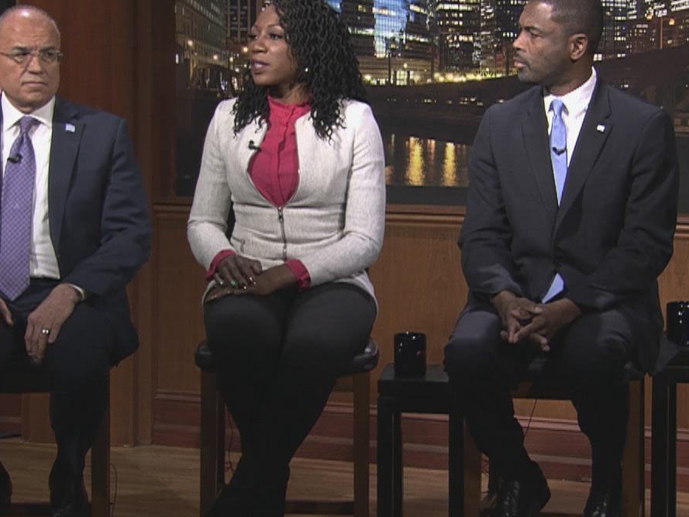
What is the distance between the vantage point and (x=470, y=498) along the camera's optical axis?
338 cm

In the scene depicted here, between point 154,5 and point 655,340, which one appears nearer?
point 655,340

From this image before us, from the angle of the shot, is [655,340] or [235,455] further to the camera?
[235,455]

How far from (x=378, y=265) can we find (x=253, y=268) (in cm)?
186

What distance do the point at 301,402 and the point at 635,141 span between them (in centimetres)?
104

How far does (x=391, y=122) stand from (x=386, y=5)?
44 cm

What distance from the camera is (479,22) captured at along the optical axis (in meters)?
5.36

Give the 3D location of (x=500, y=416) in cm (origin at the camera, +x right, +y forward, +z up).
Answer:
(37, 340, -37)

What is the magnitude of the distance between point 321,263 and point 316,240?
12 centimetres

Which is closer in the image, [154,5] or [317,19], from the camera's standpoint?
[317,19]

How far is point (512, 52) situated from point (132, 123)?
1464 mm

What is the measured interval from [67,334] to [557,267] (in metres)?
1.21

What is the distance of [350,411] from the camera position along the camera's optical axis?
5362mm

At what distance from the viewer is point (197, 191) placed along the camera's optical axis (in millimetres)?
3792

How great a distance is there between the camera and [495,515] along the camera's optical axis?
342 cm

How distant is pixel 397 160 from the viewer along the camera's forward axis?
5.42 meters

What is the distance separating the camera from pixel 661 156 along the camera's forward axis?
11.6 feet

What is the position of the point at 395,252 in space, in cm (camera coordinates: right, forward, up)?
(19, 534, 2)

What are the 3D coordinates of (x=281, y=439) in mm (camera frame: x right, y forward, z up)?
(-150, 3435, -432)

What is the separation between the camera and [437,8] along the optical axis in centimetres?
540

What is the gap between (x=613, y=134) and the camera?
3.55m
